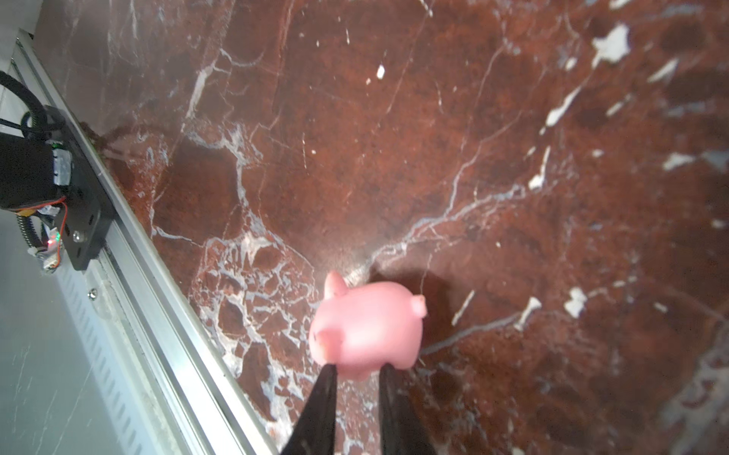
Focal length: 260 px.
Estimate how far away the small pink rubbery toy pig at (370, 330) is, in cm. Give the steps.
Real size ≈ 3.9 cm
Edge pixels: (313, 319), (420, 340)
Size in pixels = √((420 − 313)² + (340 − 319)²) = 109 px
Distance from the camera = focal length × real size ÷ size in pixels = 260 × 3.9 ÷ 109 = 9.3 cm
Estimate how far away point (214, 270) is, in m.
0.168
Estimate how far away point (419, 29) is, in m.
0.115
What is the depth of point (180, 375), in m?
0.177
